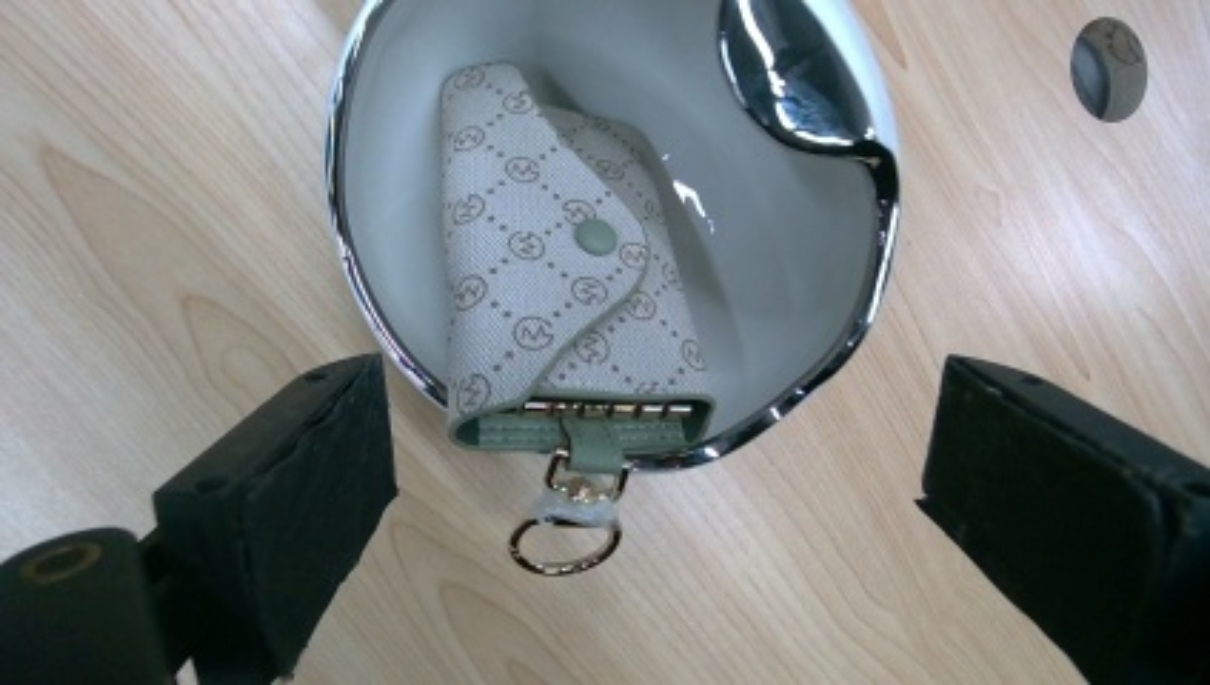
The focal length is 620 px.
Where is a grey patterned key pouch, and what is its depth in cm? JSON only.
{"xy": [577, 363], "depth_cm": 13.5}
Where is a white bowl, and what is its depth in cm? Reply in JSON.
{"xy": [789, 189], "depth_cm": 16.3}
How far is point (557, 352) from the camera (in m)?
0.128
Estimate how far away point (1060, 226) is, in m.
0.292
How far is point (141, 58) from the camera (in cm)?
18.5
